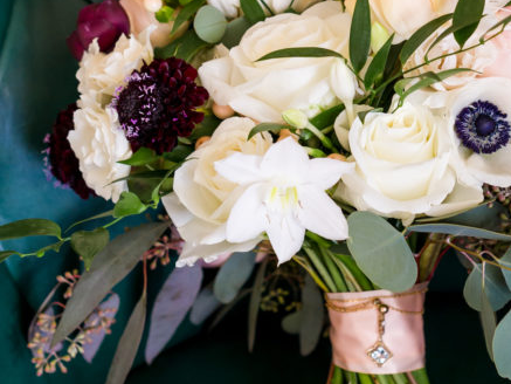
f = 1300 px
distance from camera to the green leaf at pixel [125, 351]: 71 cm
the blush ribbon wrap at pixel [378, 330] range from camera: 70 cm
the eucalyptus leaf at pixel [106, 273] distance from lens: 68 cm
